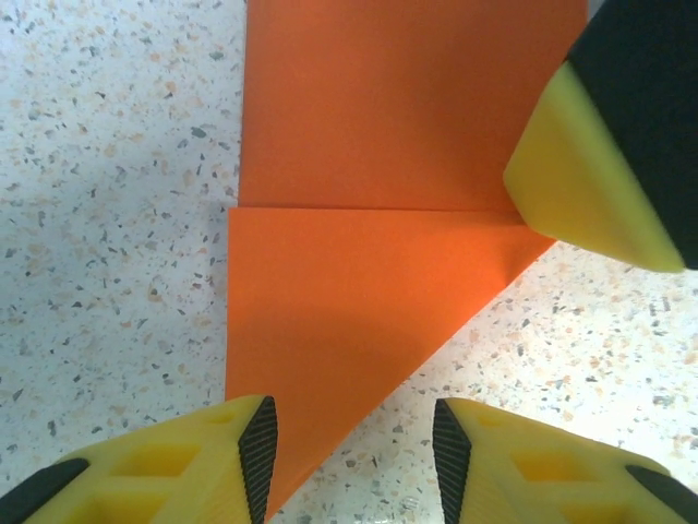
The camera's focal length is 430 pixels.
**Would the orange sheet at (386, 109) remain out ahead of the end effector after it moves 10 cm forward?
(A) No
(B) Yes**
(A)

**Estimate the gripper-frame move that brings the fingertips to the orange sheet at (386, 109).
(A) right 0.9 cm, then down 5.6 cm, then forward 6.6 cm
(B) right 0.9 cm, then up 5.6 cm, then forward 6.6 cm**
(B)

